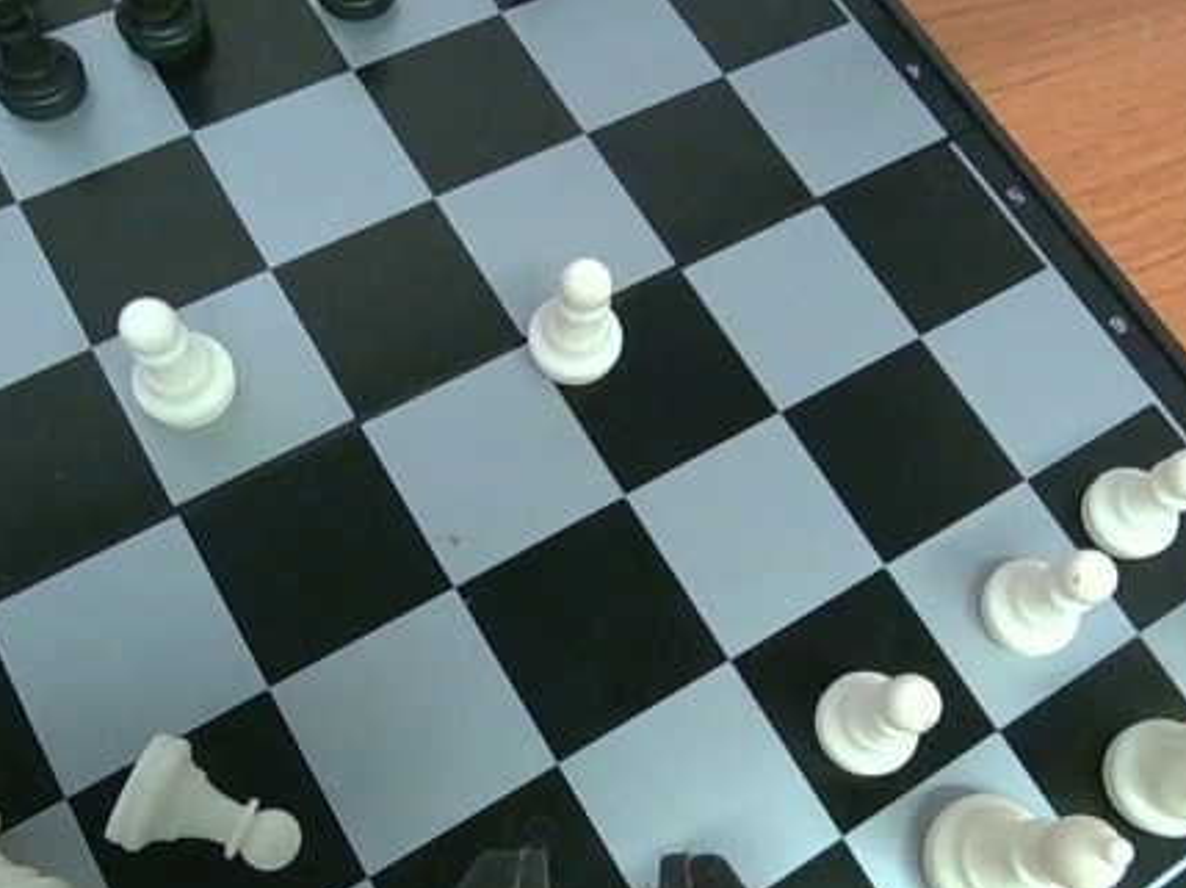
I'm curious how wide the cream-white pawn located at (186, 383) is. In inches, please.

0.6 inches

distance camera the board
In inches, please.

6.6 inches

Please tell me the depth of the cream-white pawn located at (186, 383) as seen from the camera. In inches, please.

6.5 inches

